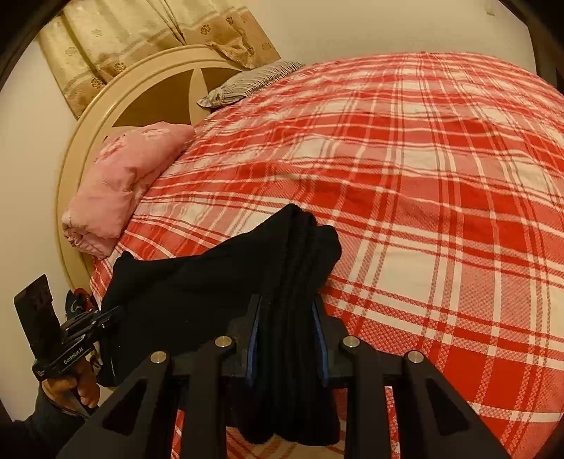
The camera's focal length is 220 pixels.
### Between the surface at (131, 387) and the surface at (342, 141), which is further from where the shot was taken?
surface at (342, 141)

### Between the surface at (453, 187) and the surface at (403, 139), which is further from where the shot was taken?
surface at (403, 139)

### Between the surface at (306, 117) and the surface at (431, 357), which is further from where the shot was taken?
surface at (306, 117)

